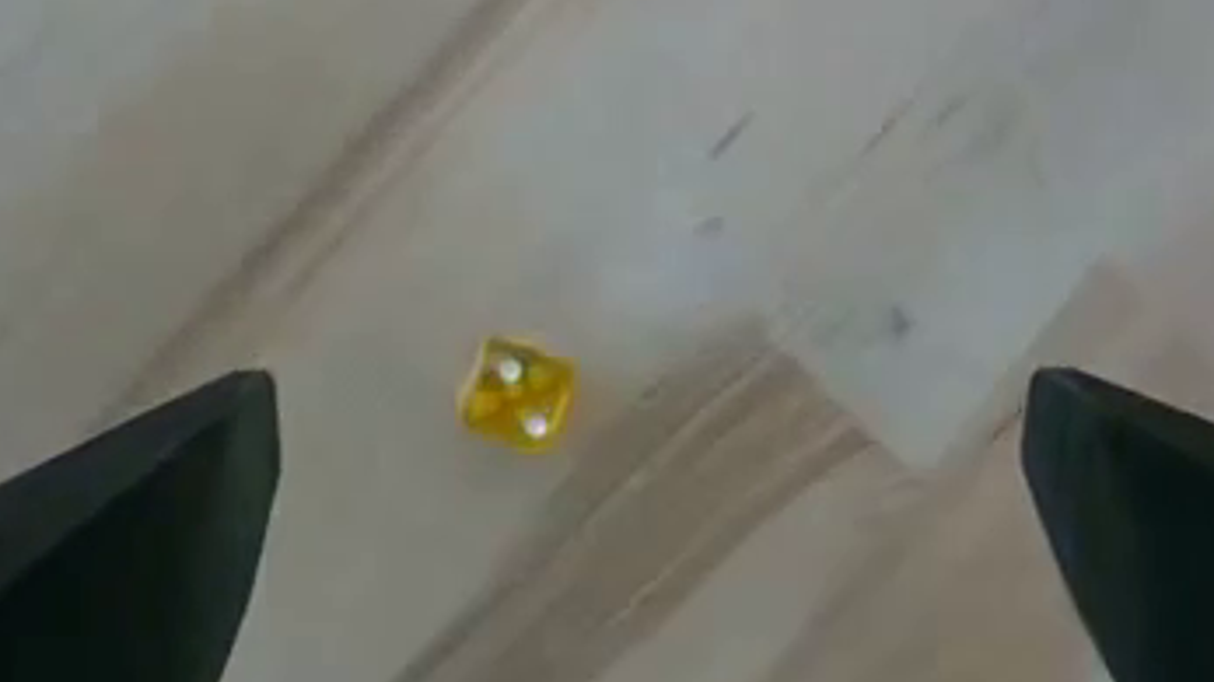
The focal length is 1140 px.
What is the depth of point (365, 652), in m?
0.164
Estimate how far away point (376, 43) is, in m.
0.167
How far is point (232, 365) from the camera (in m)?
0.162
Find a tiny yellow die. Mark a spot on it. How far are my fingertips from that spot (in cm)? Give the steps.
Where the fingertips would meet: pixel (660, 411), depth ≈ 11.0 cm
Tiny yellow die: pixel (519, 393), depth ≈ 16.5 cm
Forward = object depth - fingertip depth = 16.5 - 11.0 = 5.5 cm
Right of the fingertips ≈ -1.5 cm
Down from the fingertips ≈ 0.7 cm
Straight-line distance = √(forward² + right² + down²) = √(5.5² + (-1.5)² + 0.7²) = 5.7 cm
